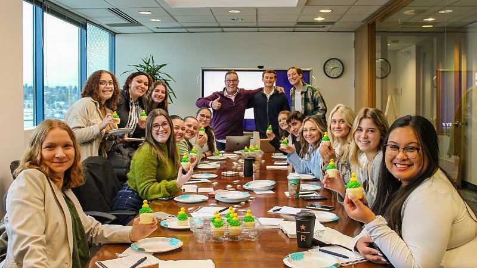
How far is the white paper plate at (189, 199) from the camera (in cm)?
276.2
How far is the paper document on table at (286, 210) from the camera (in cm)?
248.8
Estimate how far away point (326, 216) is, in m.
2.31
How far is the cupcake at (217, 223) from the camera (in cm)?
193.7
